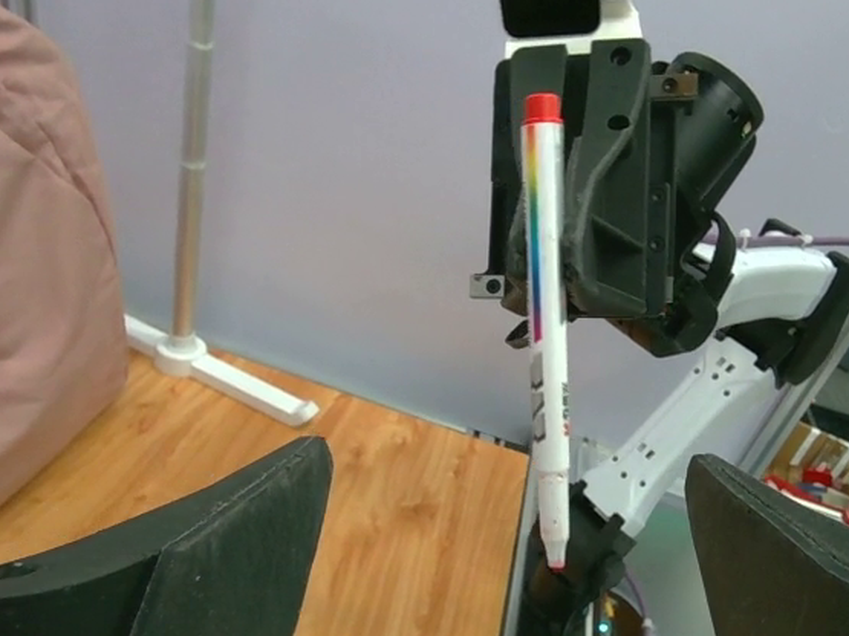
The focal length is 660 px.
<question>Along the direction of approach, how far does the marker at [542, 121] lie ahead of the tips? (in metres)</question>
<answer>0.078 m.</answer>
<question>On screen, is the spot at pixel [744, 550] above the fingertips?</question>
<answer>No.</answer>
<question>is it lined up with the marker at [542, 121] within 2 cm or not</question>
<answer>no</answer>
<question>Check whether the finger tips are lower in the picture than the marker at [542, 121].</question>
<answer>Yes.</answer>
